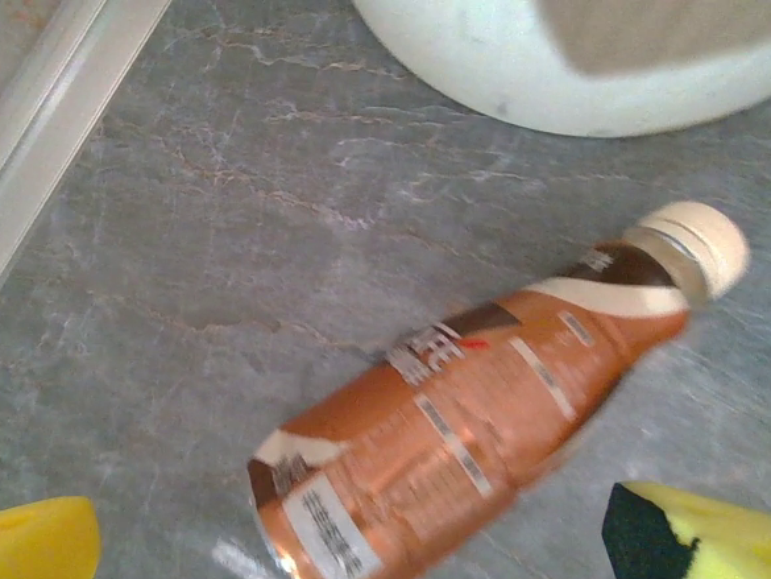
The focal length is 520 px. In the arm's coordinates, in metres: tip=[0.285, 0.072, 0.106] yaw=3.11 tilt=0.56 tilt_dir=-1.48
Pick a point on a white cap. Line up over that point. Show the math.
White cap: pixel (701, 230)
Spot straight below the gripper: (362, 468)
Error right in the picture ≈ 0.101 m
Error up in the picture ≈ 0.066 m
Picture right, in the arm's axes = (cos(yaw), sin(yaw)) = (cos(3.11), sin(3.11)) = (-1.000, 0.032)
Picture up, in the arm's axes = (-sin(yaw), cos(yaw)) = (-0.032, -1.000)
Move = error right * picture right + error up * picture up = 0.101 * (-1.000, 0.032) + 0.066 * (-0.032, -1.000) = (-0.103, -0.063) m
Target = tip + move = (0.285, 0.072) + (-0.103, -0.063) = (0.182, 0.009) m
Length of the move = sqrt((-0.103)^2 + (-0.063)^2) = 0.121 m
Lined up before moving (within 0.02 m)? 0.121 >= 0.02, so no
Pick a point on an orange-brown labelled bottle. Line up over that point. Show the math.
Orange-brown labelled bottle: pixel (389, 474)
Spot straight below the gripper: (362, 468)
Error right in the picture ≈ 0.006 m
Error up in the picture ≈ -0.002 m
Picture right, in the arm's axes = (cos(yaw), sin(yaw)) = (cos(3.11), sin(3.11)) = (-1.000, 0.032)
Picture up, in the arm's axes = (-sin(yaw), cos(yaw)) = (-0.032, -1.000)
Move = error right * picture right + error up * picture up = 0.006 * (-1.000, 0.032) + (-0.002) * (-0.032, -1.000) = (-0.006, 0.002) m
Target = tip + move = (0.285, 0.072) + (-0.006, 0.002) = (0.279, 0.074) m
Length of the move = sqrt((-0.006)^2 + 0.002^2) = 0.006 m
Lined up before moving (within 0.02 m)? 0.006 < 0.02, so yes
